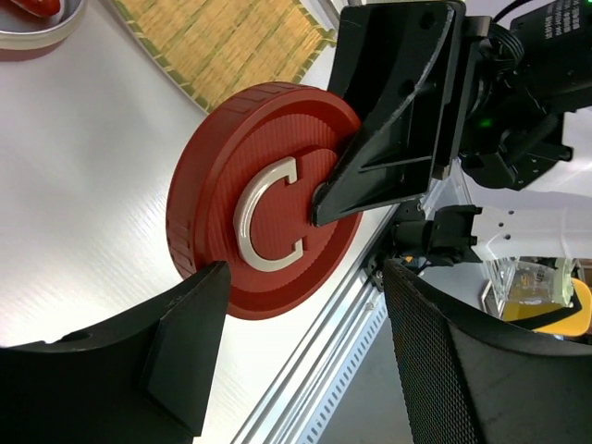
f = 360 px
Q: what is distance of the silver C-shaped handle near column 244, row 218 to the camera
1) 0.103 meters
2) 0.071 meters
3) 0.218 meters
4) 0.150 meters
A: 4
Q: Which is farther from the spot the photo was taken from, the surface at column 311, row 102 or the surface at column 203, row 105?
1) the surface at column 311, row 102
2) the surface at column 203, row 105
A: 2
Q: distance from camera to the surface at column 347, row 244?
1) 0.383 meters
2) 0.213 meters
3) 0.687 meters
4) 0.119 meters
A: 2
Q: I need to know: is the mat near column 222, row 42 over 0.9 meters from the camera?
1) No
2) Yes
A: 1
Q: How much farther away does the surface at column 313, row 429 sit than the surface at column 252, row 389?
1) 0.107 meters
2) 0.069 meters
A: 2
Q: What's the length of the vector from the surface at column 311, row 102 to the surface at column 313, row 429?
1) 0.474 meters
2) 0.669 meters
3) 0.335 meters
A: 1
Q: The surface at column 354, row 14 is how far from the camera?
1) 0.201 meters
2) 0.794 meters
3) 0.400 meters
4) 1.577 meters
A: 1
